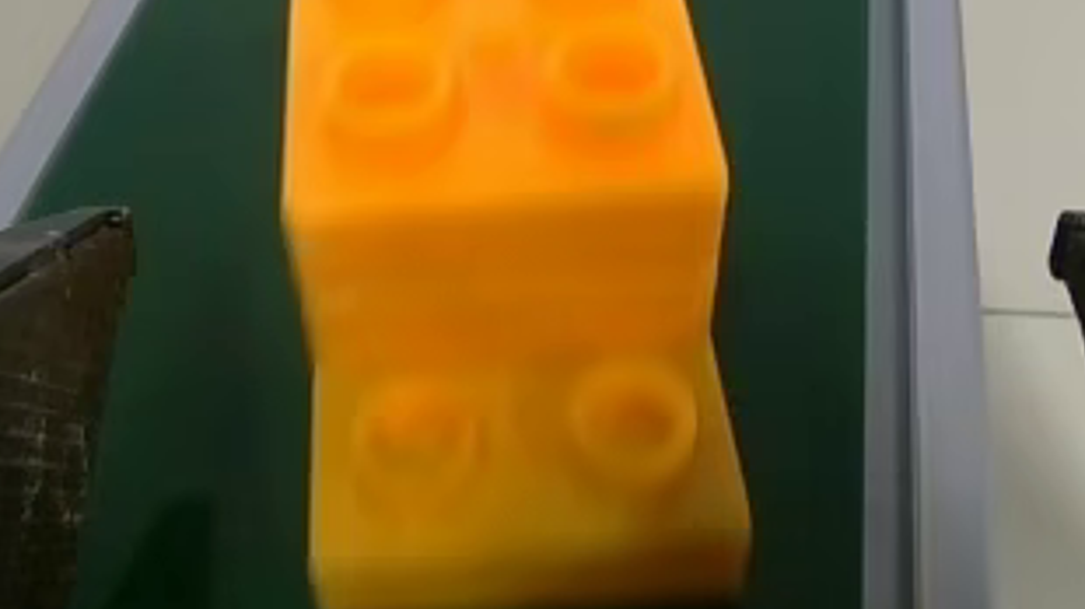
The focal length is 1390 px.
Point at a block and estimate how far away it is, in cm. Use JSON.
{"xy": [505, 243], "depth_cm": 9.2}
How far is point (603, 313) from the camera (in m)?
0.10
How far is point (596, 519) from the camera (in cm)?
9.2
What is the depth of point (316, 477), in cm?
9.6
